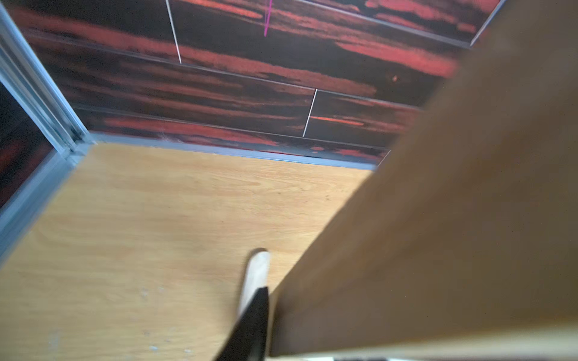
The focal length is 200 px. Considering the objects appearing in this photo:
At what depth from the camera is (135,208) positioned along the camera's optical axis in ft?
1.078

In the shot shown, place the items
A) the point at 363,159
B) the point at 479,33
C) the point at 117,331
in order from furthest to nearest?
the point at 363,159 > the point at 479,33 > the point at 117,331

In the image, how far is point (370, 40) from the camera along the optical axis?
12.08 inches

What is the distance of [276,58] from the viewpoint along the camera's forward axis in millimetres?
318

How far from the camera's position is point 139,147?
15.86 inches

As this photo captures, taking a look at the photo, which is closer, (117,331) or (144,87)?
(117,331)

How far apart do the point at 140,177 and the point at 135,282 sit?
0.574ft

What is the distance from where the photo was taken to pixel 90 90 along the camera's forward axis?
340 mm

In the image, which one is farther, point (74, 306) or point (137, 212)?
point (137, 212)

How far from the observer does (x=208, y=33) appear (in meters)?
0.287

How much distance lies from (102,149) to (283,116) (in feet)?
1.139

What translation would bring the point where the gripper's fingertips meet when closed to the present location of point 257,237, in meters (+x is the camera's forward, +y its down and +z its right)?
(0.244, 0.036, -0.064)

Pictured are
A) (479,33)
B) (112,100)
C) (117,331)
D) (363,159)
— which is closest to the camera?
(117,331)

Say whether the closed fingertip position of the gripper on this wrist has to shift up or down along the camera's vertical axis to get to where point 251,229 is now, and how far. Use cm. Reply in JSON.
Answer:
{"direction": "down", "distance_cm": 2.4}

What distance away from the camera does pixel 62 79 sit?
1.066 ft

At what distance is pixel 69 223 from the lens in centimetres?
29.6

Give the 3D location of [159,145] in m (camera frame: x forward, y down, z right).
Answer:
(0.418, -0.073, -0.283)

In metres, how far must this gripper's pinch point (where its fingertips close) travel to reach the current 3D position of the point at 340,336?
0.047

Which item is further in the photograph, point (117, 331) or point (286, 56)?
point (286, 56)

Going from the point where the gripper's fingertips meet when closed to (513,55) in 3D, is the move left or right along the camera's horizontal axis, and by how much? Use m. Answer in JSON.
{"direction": "right", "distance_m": 0.038}

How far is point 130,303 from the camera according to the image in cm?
25.5

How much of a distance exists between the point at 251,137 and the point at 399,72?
0.303 metres

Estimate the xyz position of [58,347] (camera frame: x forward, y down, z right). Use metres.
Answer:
(0.221, 0.168, -0.261)

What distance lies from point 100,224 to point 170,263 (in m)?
0.125

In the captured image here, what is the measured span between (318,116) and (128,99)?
34.5 centimetres

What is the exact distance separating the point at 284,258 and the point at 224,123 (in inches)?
10.63

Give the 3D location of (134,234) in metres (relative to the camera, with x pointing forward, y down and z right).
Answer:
(0.304, 0.073, -0.244)
